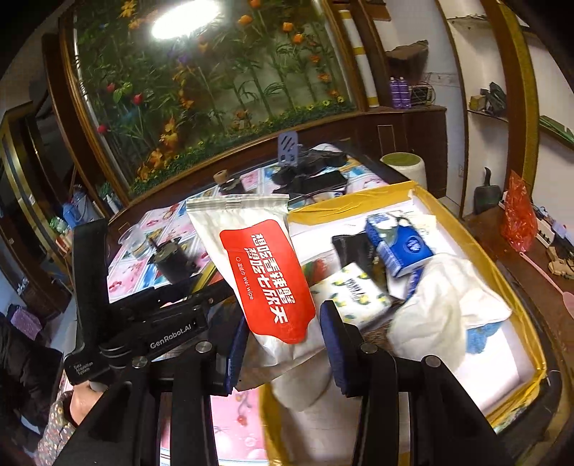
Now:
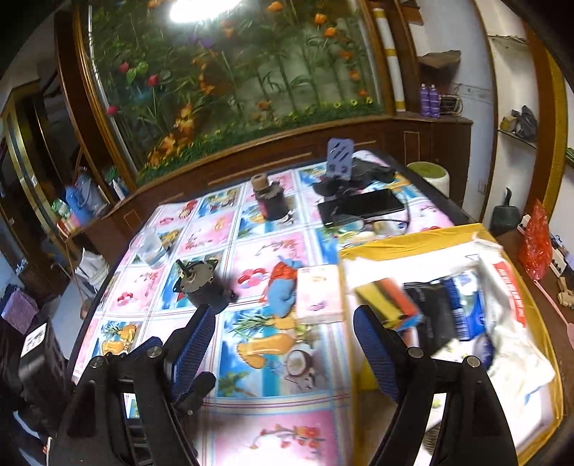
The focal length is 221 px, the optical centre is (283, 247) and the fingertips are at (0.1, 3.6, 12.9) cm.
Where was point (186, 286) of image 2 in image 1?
[157, 259]
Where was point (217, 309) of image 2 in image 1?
[182, 277]
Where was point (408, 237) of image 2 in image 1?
[339, 200]
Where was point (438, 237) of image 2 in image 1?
[369, 198]
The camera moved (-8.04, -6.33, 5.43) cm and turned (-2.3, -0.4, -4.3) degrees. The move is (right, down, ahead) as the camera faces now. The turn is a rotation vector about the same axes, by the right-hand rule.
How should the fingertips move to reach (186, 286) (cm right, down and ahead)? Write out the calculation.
In image 1: (157, 259)
Lens distortion: too large to triangulate
Depth ≈ 28.1 cm
Right of the camera ≈ -13.3 cm
Down from the camera ≈ 5.4 cm
Offset = (right, down, depth) - fingertips = (-13.3, 5.4, 28.1) - (0.1, 3.6, 12.9) = (-13.4, 1.8, 15.2) cm
Between the fingers? no
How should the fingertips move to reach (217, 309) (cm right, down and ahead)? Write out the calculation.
In image 1: (182, 277)
Lens distortion: small
Corrected for the turn = (182, 277) rotated by (2.3, 0.4, 4.3) degrees = (183, 260)
Disparity in y = 260 - 309 = -49 px
Pixels from centre = 260 - 247 = 13 px
Depth = (focal length * move down - pixels from centre * move ahead) / disparity = (221 * (-6.33) - 13 * 5.43) / (-49) = (-1398.93 - 70.59) / (-49) = -1469.52 / (-49) = 30.0 cm
Right of the camera ≈ -9.5 cm
Down from the camera ≈ 8.9 cm
Offset = (right, down, depth) - fingertips = (-9.5, 8.9, 30.0) - (0.1, 3.6, 12.9) = (-9.6, 5.3, 17.1) cm
Between the fingers? no
